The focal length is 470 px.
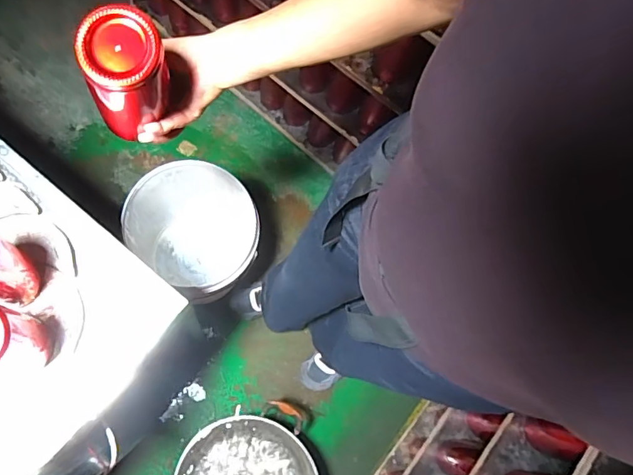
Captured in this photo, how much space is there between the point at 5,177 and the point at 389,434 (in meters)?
1.235

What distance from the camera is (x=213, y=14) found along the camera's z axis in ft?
4.143

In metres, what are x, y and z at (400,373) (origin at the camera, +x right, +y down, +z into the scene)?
(0.111, 0.192, 0.701)

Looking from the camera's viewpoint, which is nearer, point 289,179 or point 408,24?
point 408,24

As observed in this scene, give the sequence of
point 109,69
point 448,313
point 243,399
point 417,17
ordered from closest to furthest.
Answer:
point 448,313 → point 109,69 → point 417,17 → point 243,399

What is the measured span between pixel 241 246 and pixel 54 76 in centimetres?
97.0

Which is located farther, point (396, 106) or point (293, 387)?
point (293, 387)

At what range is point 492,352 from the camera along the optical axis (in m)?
0.297

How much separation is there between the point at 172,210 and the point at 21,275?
0.747 m

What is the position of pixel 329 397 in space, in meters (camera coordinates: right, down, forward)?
(0.025, 0.462, 1.392)

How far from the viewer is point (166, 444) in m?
1.241

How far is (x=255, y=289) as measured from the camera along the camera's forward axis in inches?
51.86

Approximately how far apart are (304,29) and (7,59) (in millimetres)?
1532

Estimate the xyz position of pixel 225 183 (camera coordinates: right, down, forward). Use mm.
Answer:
(-224, -130, 1120)

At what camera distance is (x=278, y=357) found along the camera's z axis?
140.3 cm

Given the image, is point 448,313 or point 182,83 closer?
point 448,313

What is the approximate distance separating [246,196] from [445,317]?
0.810 meters

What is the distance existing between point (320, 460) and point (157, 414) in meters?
0.513

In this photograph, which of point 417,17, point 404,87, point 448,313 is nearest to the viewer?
point 448,313

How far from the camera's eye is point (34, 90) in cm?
150.4

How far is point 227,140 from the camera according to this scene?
4.852 ft

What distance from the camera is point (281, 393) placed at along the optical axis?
1.382m

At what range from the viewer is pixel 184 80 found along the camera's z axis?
50.1cm
